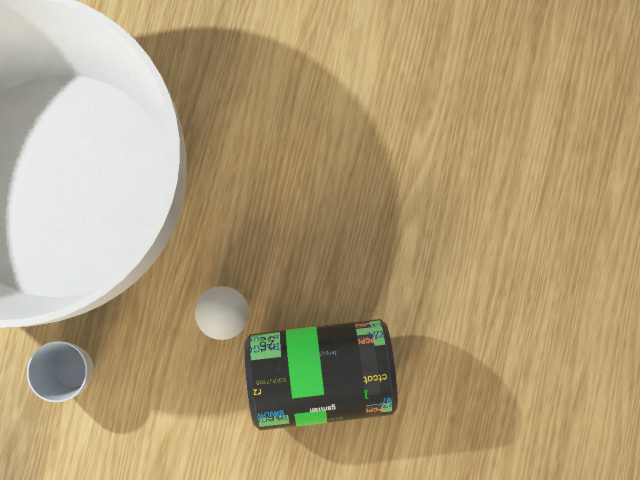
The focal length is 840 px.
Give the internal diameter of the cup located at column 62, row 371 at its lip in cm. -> 4 cm
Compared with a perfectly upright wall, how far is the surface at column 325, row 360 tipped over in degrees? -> 72°
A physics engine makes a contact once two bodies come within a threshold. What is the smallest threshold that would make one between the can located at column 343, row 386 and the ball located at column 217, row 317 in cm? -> 1 cm
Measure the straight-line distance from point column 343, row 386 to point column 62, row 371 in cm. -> 24 cm
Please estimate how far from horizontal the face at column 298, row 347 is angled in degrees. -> 39°
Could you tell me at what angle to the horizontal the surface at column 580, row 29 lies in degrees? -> 0°
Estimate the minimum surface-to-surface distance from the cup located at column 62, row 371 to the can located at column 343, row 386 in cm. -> 12 cm
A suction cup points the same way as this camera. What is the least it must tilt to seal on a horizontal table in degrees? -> 6°
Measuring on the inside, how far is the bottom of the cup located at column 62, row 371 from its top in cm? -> 5 cm
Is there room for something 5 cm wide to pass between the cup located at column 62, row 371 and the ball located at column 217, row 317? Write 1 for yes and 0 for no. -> 1
